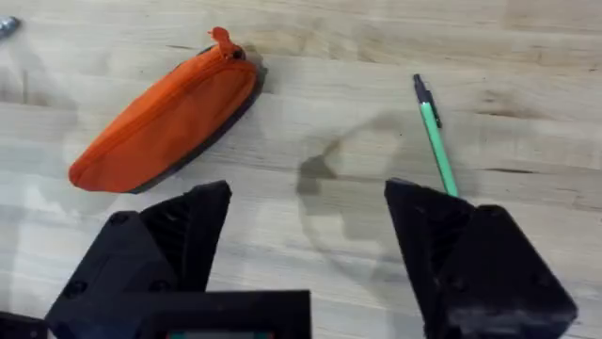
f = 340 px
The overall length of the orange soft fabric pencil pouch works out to 23cm.
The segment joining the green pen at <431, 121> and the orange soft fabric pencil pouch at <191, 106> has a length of 25cm.
